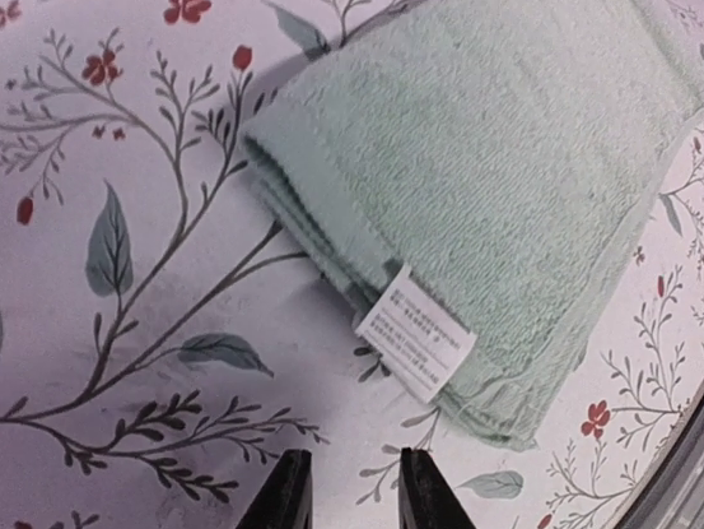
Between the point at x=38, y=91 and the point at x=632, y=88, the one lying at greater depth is the point at x=632, y=88.
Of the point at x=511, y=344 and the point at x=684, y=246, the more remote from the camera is the point at x=684, y=246.
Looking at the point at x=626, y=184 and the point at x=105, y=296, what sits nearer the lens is the point at x=105, y=296.
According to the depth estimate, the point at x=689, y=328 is 7.5 in from the camera.
